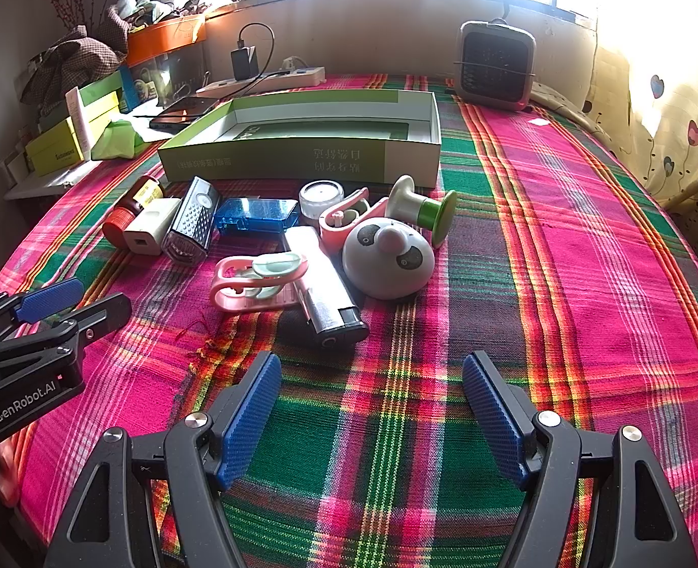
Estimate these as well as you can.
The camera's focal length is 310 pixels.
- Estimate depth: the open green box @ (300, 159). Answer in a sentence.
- The open green box @ (300, 159) sits about 0.211 m away.
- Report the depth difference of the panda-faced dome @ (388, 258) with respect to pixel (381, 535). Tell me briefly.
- Close to 0.062 m.
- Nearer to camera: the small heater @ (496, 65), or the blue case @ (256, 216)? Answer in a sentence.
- The nearer one is the blue case.
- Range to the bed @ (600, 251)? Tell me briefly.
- Approximately 0.158 m.
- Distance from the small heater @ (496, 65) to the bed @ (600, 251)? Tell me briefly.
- Close to 0.325 m.
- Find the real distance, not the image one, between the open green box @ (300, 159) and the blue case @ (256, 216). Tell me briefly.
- Somewhere around 0.066 m.
